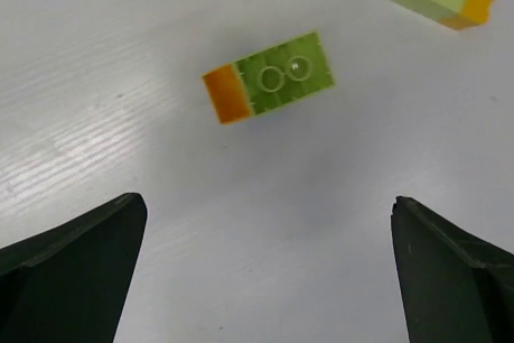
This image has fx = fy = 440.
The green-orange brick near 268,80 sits 10 centimetres from the gripper's fingertips.
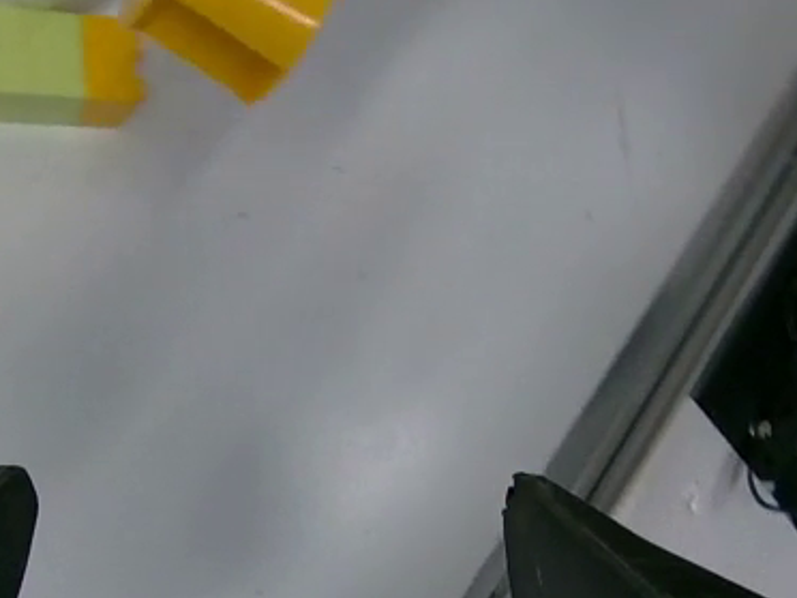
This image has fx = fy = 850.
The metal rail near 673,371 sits 38 centimetres from the gripper's fingertips.
